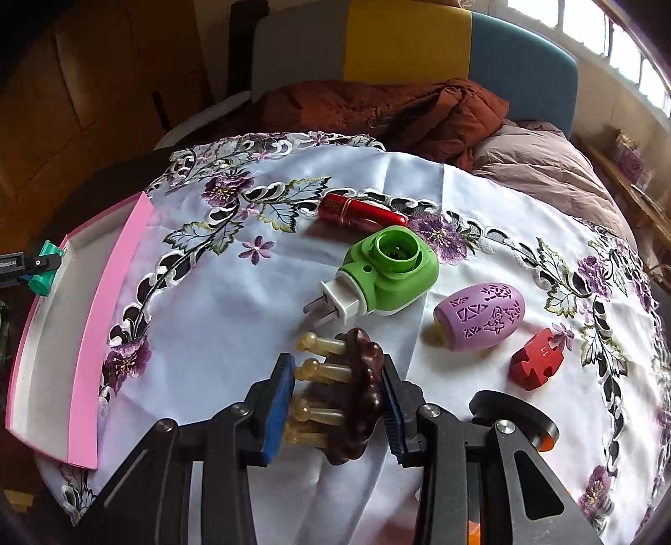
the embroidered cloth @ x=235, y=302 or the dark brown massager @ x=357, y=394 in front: the dark brown massager
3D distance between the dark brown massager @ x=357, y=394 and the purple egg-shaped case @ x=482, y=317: 0.098 meters
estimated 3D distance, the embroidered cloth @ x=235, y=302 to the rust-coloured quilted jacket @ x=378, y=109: 0.502 meters
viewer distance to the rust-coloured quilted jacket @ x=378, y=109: 0.438 meters
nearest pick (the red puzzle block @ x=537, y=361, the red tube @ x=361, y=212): the red puzzle block
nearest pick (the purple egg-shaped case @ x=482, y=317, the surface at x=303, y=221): the purple egg-shaped case @ x=482, y=317
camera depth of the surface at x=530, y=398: 0.130 meters
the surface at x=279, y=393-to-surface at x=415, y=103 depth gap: 0.346 meters
